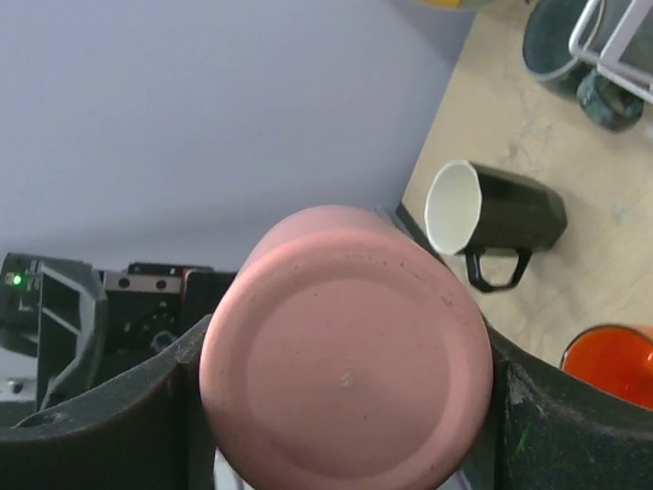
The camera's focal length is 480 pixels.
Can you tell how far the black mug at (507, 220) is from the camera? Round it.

Roughly 16 inches from the viewpoint.

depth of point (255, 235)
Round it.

Point (255, 235) sits about 31 inches away.

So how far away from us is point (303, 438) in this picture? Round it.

Point (303, 438) sits about 4 inches away.

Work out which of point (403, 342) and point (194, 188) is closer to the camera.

The closer one is point (403, 342).

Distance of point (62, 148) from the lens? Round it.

Roughly 25 inches from the viewpoint.

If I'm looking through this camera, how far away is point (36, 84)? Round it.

The camera is 23 inches from point (36, 84).

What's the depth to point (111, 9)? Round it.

It's 22 inches away.

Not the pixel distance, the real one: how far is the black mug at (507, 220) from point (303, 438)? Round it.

Estimated: 14 inches.

